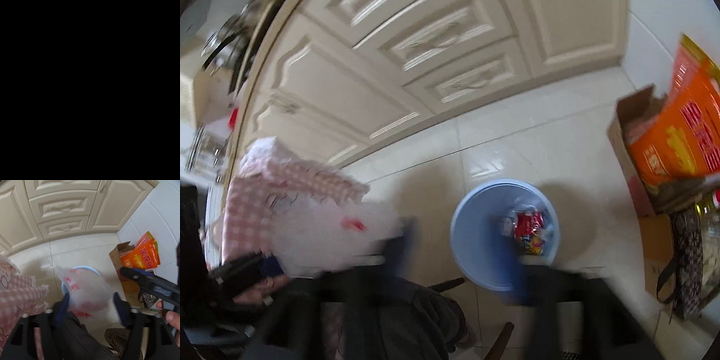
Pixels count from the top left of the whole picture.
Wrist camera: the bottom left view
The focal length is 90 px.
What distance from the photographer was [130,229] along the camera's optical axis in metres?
0.724

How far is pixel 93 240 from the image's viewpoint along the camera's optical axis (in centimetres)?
87.5

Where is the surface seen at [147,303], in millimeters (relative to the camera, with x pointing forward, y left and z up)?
(514, -448, -259)

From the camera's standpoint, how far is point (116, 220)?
70.5 centimetres

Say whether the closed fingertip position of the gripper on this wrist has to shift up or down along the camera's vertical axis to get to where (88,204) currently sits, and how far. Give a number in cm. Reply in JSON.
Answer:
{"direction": "up", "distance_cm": 48.3}

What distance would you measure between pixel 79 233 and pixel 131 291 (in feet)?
2.420

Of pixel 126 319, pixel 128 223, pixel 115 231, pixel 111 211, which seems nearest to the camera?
pixel 126 319

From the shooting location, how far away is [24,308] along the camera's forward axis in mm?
138

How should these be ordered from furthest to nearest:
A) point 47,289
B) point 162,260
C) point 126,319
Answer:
point 162,260 > point 47,289 > point 126,319

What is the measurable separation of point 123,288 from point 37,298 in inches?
30.77

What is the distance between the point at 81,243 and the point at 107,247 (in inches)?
10.75

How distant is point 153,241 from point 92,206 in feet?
1.684

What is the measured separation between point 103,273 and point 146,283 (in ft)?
2.375

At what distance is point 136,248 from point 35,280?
2.362ft

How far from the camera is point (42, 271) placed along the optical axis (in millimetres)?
694

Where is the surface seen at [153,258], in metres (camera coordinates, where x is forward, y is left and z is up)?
(0.523, -0.492, 0.093)

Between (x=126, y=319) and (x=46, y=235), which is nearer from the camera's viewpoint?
(x=126, y=319)

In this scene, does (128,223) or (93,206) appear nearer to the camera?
(93,206)

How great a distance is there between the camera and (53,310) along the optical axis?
8.1 centimetres

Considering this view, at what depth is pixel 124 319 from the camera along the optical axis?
0.069m

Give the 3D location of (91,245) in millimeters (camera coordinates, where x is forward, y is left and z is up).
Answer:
(856, -17, 253)

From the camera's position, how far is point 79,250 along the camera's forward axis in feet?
2.673

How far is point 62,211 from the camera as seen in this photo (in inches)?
17.67

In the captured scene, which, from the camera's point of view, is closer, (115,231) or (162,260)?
(162,260)

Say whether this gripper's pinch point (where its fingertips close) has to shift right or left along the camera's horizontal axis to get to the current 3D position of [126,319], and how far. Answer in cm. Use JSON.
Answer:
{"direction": "right", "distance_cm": 3.4}

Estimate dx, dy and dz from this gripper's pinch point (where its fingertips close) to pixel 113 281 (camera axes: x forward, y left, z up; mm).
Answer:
(679, -230, -76)

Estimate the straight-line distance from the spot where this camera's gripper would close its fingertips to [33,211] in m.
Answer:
0.578
